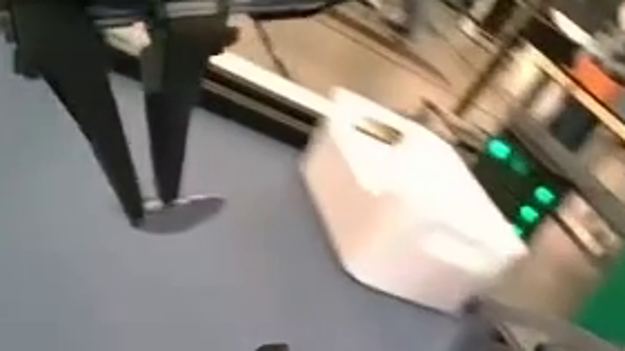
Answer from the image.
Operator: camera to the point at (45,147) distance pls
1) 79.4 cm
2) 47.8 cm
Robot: 2)
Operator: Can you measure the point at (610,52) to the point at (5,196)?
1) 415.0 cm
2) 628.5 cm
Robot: 1)
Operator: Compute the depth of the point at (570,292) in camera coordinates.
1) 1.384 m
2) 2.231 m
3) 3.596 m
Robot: 3)
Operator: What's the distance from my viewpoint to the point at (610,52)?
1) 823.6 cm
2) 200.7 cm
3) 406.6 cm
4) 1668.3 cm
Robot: 3)
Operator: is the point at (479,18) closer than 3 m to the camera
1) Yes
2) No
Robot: 2)
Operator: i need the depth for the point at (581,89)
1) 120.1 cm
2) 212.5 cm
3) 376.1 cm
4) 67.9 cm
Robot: 3)
